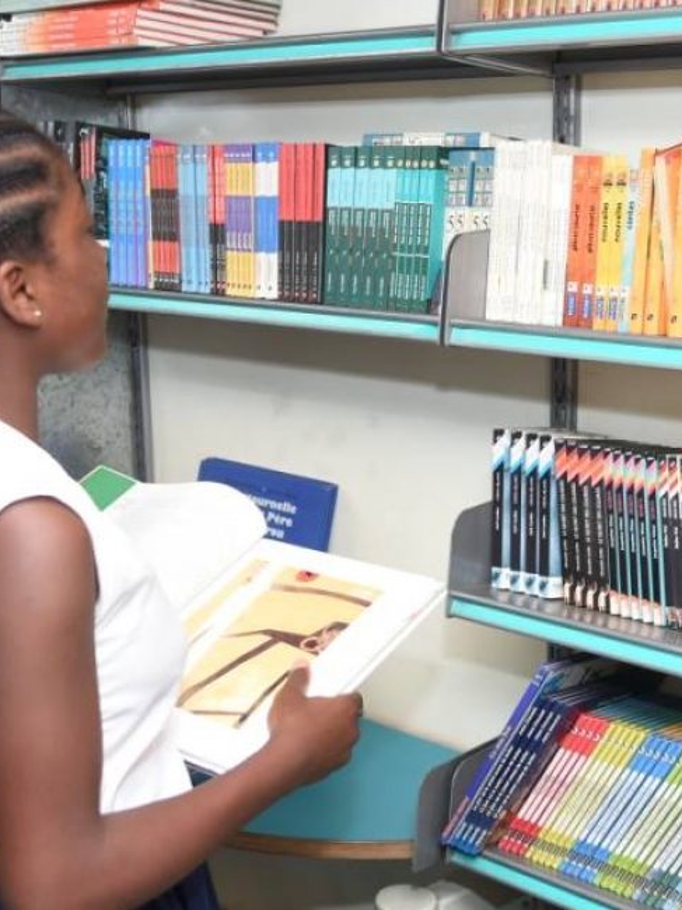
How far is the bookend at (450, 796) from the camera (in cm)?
194.9
